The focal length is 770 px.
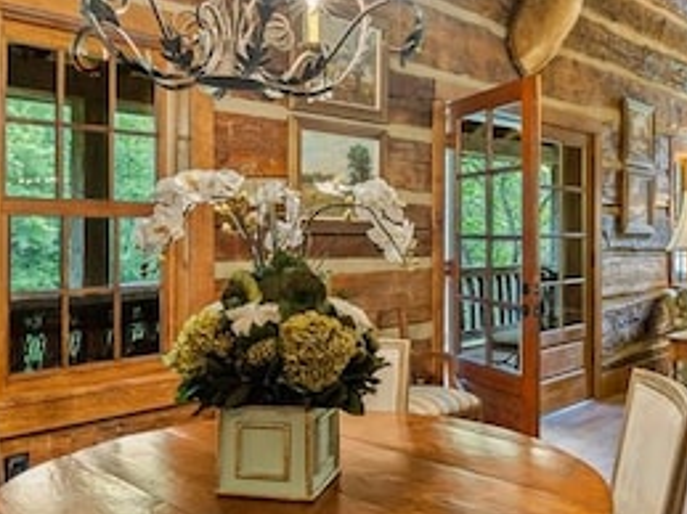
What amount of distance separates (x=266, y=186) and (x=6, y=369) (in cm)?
160

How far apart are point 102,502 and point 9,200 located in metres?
1.54

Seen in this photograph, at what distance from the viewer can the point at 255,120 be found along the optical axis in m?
3.39

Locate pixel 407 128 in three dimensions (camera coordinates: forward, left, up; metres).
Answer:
(4.05, -0.36, 0.69)

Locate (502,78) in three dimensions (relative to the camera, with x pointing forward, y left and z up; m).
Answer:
(4.62, -1.00, 1.11)

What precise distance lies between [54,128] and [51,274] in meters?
0.54

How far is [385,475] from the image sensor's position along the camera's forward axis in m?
1.74

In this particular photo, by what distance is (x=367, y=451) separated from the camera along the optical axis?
1.93 metres

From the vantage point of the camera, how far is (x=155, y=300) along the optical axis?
10.6 feet

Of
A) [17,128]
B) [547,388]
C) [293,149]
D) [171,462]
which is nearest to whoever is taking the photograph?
[171,462]

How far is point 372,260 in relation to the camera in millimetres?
3877

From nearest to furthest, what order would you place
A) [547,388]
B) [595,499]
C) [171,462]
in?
[595,499] < [171,462] < [547,388]

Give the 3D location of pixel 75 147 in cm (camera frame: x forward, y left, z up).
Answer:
(304, 100, 43)

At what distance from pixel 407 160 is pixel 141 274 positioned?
1.54m

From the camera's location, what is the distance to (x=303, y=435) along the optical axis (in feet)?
5.16

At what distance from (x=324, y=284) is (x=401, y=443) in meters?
0.56

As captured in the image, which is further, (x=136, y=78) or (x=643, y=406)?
(x=136, y=78)

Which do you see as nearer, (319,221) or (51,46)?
(51,46)

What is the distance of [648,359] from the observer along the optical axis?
246 inches

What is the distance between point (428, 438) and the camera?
204cm

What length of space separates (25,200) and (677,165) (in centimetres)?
565

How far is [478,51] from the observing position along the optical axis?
4436mm

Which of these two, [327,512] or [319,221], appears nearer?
[327,512]
